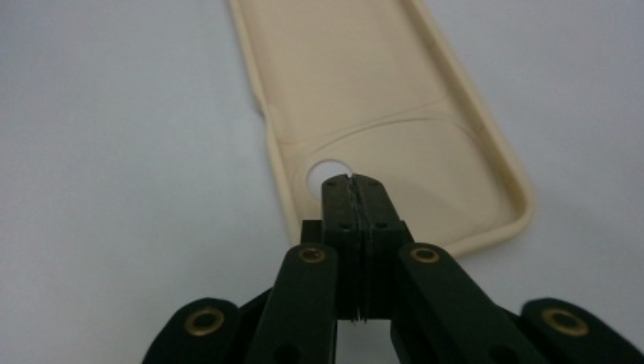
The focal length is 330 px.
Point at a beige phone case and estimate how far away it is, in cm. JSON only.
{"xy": [369, 102], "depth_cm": 13.7}
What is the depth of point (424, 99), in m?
0.136
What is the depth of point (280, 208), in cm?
12.3
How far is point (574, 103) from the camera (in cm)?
13.1
